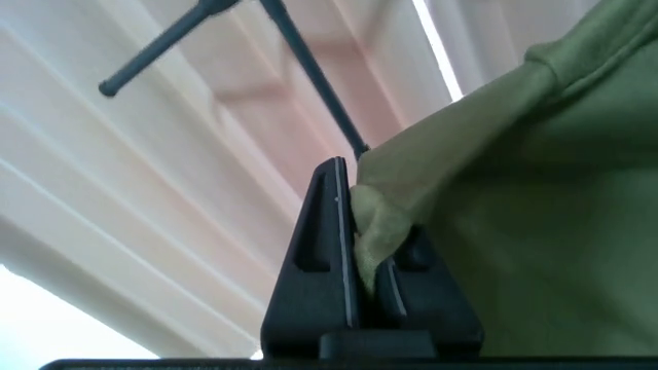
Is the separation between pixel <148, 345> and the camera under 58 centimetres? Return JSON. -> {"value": false}
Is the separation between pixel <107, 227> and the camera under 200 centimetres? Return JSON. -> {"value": true}
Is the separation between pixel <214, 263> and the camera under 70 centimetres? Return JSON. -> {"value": false}
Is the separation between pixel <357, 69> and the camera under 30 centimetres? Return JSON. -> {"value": false}
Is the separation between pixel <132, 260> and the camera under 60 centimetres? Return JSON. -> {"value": false}
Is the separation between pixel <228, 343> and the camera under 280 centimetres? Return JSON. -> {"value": true}
